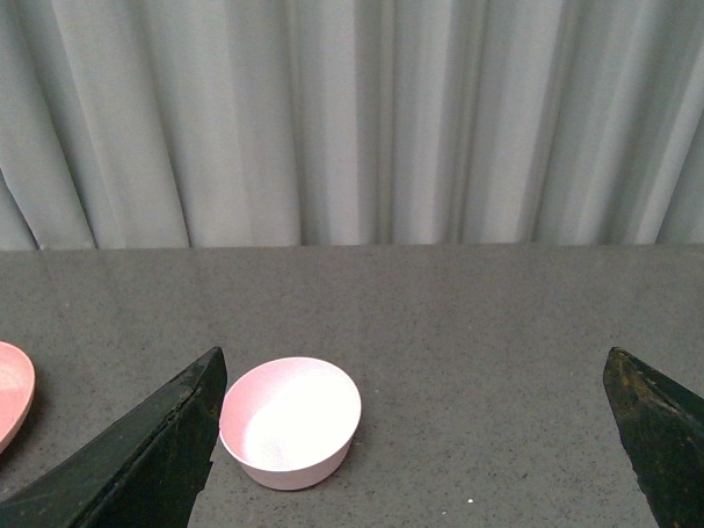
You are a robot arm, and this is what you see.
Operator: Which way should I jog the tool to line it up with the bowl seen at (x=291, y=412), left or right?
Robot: left
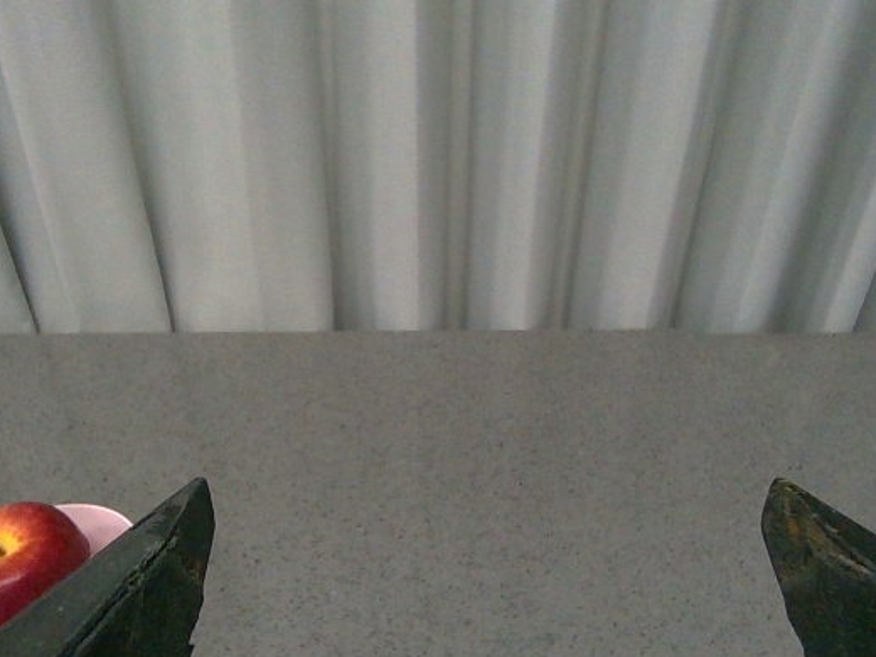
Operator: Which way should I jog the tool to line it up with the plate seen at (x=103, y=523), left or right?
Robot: left
